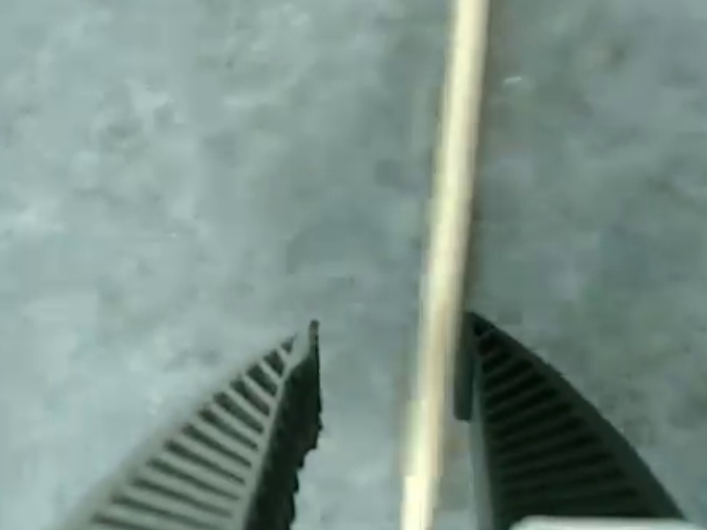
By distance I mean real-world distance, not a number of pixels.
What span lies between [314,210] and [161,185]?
2.9 cm

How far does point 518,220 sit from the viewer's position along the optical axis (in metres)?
0.120

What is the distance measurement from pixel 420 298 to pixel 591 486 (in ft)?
0.157

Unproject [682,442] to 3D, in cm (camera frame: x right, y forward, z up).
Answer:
(5.6, 12.3, -3.0)

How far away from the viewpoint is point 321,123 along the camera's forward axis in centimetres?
12.5

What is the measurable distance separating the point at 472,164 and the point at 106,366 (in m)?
0.077

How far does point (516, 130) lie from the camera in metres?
0.116

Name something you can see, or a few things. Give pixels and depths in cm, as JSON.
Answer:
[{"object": "chopstick", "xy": [455, 144], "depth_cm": 11.8}]

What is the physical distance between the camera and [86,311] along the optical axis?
0.135m

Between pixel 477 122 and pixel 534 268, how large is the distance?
0.027 meters

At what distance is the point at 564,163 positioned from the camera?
0.116 metres

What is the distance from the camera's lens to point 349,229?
0.420 feet

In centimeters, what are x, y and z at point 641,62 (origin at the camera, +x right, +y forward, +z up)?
(4.6, 11.0, 3.2)

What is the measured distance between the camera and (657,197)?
4.52 inches

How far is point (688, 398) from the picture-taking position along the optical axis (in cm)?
12.1
